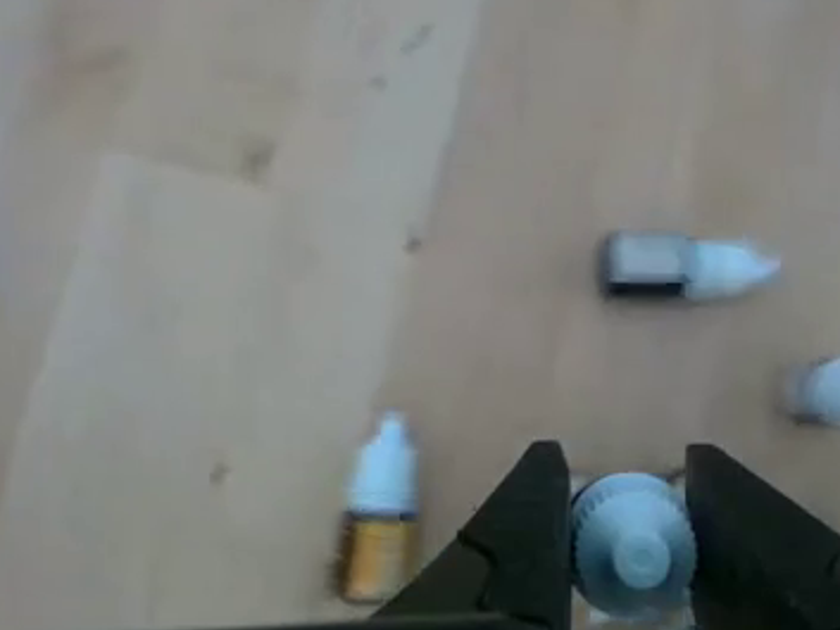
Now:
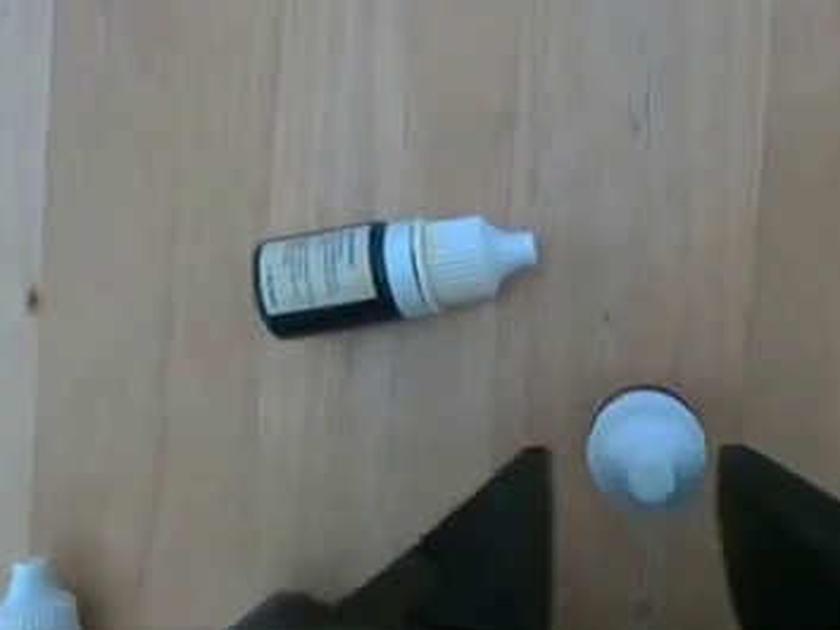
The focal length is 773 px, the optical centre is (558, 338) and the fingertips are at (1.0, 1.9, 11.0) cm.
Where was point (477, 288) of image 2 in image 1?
[736, 290]
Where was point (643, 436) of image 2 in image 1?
out of view
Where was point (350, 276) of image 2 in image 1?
[667, 266]
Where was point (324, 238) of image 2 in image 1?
[657, 239]
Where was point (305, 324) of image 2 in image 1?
[628, 290]
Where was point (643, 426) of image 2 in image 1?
out of view
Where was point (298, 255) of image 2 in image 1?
[639, 246]
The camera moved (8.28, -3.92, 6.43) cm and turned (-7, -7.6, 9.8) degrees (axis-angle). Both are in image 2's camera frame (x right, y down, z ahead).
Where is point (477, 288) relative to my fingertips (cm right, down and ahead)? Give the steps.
Same point in image 1: (736, 290)
Lens distortion: small
Corrected for the turn = (736, 290) rotated by (7, 7.6, -9.8) degrees = (832, 150)
Disparity in x = 832 − 477 = 355 px
Pixels from centre = 832 − 558 = 274 px
Depth = (focal length × move right − pixels from centre × move ahead) ÷ disparity = (773 × 8.28 − 274 × 6.43) ÷ 355 = (6400.44 − 1761.82) ÷ 355 = 4638.62 ÷ 355 = 13.1 cm
Right of the camera = (x − centre x) × depth ÷ focal length = (477 − 558) × 13.1 ÷ 773 = -1.4 cm
Down from the camera = (y − centre y) × depth ÷ focal length = (288 − 338) × 13.1 ÷ 773 = -0.8 cm
From the fingertips = (right, down, depth) − fingertips = (-1.4, -0.8, 13.1) − (1.0, 1.9, 11.0) = (-2.4, -2.7, 2.1) cm
Would the fingertips close on that exact spot? no
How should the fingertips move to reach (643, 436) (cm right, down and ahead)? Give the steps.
Same point in image 1: out of view, so can't triangulate
Depth by eye ≈ 10.2 cm
Right of the camera = (x − centre x) × depth ÷ focal length = (643 − 558) × 10.2 ÷ 773 = 1.1 cm
Down from the camera = (y − centre y) × depth ÷ focal length = (436 − 338) × 10.2 ÷ 773 = 1.3 cm
From the fingertips = (right, down, depth) − fingertips = (1.1, 1.3, 10.2) − (1.0, 1.9, 11.0) = (0.1, -0.6, -0.8) cm
Would the fingertips close on that exact spot? yes
